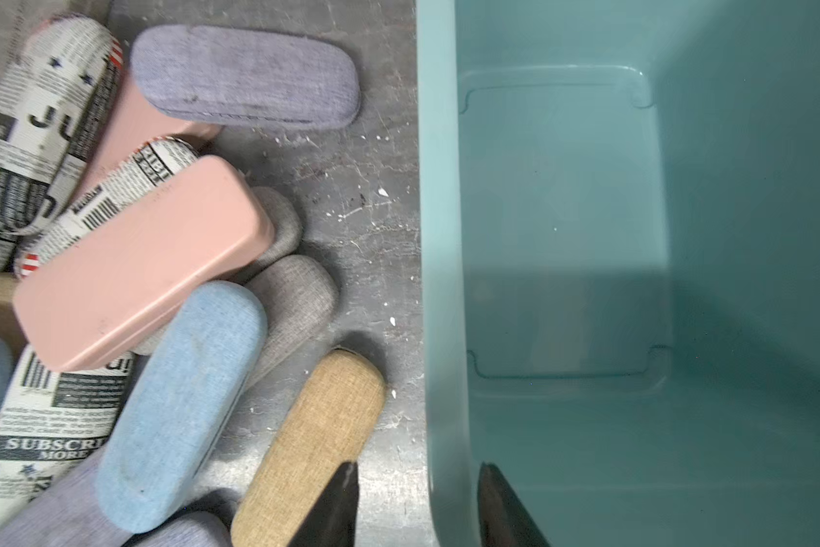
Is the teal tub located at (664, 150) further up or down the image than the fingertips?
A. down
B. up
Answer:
B
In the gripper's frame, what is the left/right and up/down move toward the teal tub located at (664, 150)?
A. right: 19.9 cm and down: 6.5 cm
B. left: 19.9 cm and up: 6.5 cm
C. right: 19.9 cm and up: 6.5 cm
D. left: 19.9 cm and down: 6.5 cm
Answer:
C
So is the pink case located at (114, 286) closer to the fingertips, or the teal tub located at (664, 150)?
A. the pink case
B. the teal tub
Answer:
A
